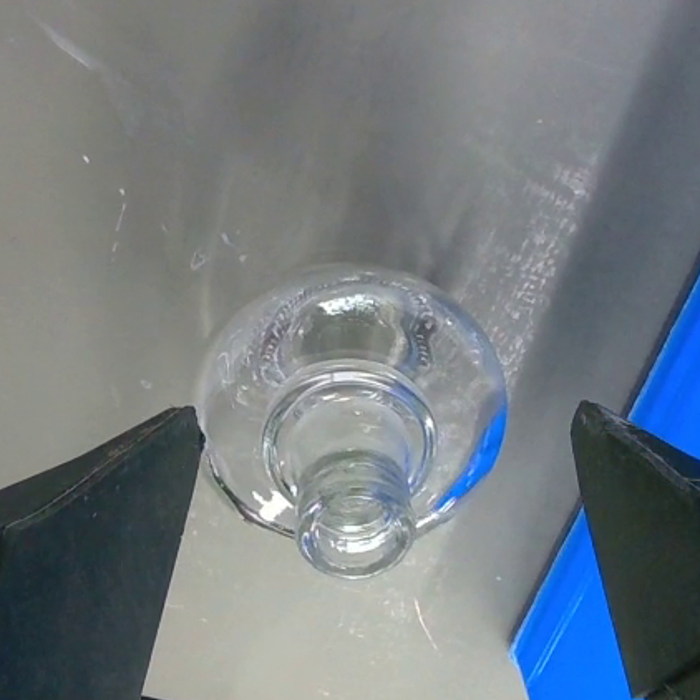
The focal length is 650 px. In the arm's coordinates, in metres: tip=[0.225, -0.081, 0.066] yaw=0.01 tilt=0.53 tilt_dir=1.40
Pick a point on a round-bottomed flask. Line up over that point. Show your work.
Round-bottomed flask: pixel (354, 387)
Where the gripper would land: (382, 421)
Error right in the picture ≈ -0.006 m
Error up in the picture ≈ 0.010 m
Picture right, in the arm's axes = (cos(yaw), sin(yaw)) = (cos(0.01), sin(0.01)) = (1.000, 0.010)
Picture up, in the arm's axes = (-sin(yaw), cos(yaw)) = (-0.010, 1.000)
Move = error right · picture right + error up · picture up = -0.006 · (1.000, 0.010) + 0.010 · (-0.010, 1.000) = (-0.006, 0.010) m
Goal = tip + move = (0.225, -0.081) + (-0.006, 0.010) = (0.219, -0.071) m
Distance to move = √((-0.006)² + 0.010²) = 0.012 m
Lined up already (within 0.02 m)? 0.012 < 0.02, so yes
